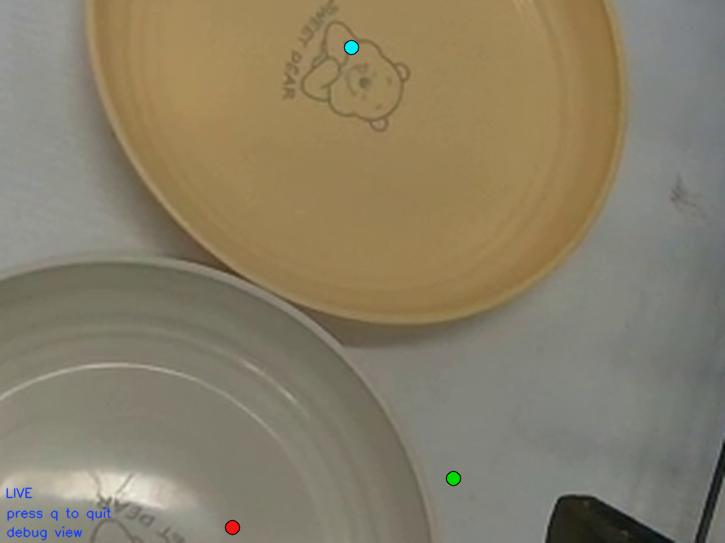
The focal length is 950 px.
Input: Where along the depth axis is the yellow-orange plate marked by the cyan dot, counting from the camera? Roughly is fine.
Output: Somewhere near 0.36 metres.
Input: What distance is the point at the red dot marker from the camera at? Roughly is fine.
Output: It's about 0.30 metres away.
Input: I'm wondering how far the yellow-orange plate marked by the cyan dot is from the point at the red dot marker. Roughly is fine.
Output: It comes to 0.18 metres.
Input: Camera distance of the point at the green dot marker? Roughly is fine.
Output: It's about 0.33 metres away.
